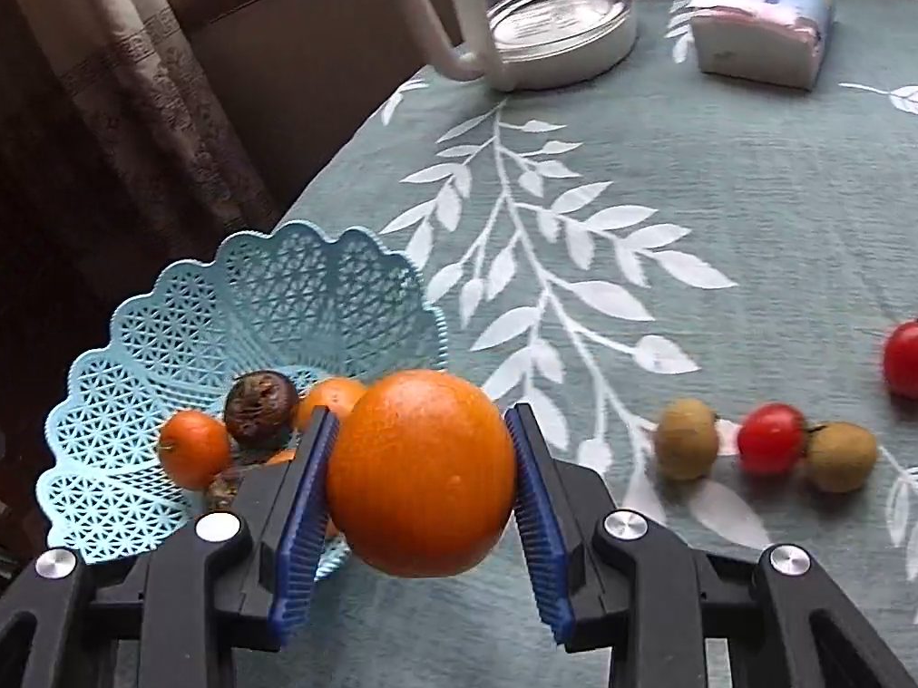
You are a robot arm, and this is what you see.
Give the 3D distance separating the orange seen at column 424, row 467 and the tomato seen at column 771, row 434. (Unit: mm) Tell me briefly.
Straight line: 138 mm.
I'd like to know the width of the orange seen at column 424, row 467. (Unit: mm) Tell me briefly.
Maybe 34 mm.
Guess how far the light blue lattice basket seen at column 302, row 304 is from the lens. (Unit: mm) Tell me briefly.
Around 307 mm.
need distance the brown-yellow fruit seen at column 686, row 439 to the light blue lattice basket seen at column 302, row 304
(Unit: mm) Tell me briefly.
Around 212 mm.
